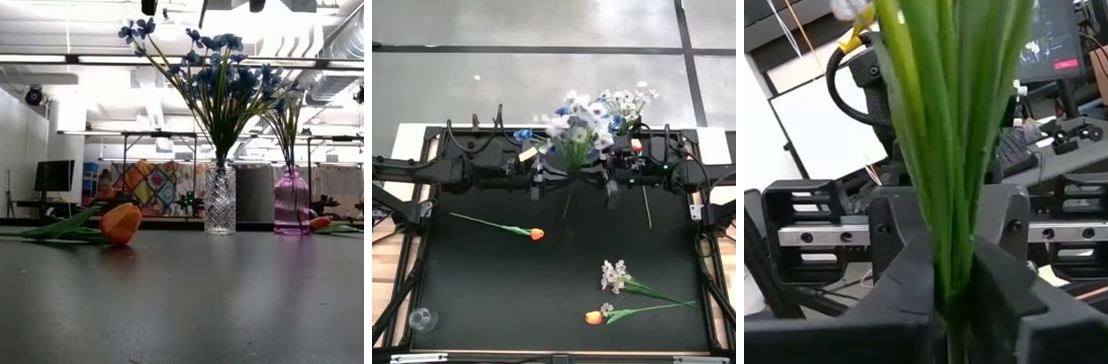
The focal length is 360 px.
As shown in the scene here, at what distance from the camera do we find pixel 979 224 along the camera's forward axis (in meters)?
0.154

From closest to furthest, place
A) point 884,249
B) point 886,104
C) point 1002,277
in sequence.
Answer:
point 1002,277
point 884,249
point 886,104

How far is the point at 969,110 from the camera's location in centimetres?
8.3

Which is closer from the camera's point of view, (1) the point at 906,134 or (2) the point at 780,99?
(1) the point at 906,134

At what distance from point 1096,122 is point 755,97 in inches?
117.27

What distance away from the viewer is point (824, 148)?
3.124m

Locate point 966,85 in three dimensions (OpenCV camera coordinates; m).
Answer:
(0.009, -0.022, 0.080)

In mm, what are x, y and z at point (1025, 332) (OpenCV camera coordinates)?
(16, 25, 58)

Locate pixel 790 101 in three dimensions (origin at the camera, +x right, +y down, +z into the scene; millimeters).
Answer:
(-1156, -687, 3024)

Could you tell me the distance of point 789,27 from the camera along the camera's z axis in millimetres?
3167

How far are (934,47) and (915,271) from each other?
0.048m

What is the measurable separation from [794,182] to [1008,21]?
0.139 metres

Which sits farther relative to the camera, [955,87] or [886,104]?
[886,104]

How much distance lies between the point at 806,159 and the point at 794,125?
30.8 centimetres

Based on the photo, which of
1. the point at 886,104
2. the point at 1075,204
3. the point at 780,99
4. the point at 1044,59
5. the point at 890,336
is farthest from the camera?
the point at 780,99

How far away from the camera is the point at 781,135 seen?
127.74 inches

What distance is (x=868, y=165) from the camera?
315.2 centimetres

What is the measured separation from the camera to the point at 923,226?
15.6cm

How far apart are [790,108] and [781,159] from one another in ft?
1.726

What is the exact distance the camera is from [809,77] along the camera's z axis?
3.297 m

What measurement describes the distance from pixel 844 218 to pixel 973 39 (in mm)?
134

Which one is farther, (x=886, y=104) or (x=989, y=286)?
(x=886, y=104)

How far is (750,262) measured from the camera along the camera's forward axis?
0.589 metres
